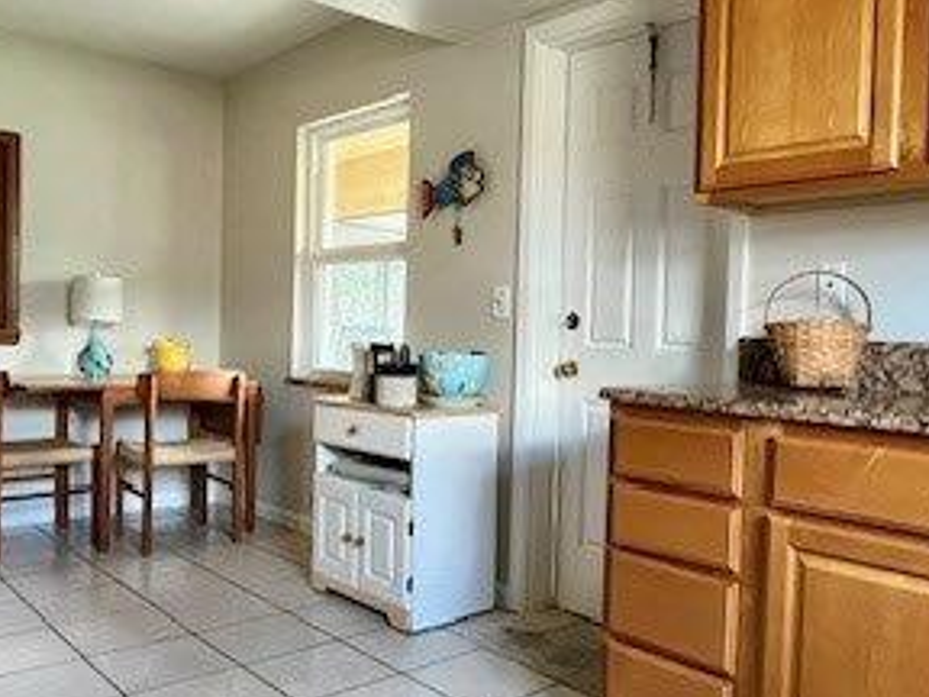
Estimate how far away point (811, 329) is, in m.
1.986
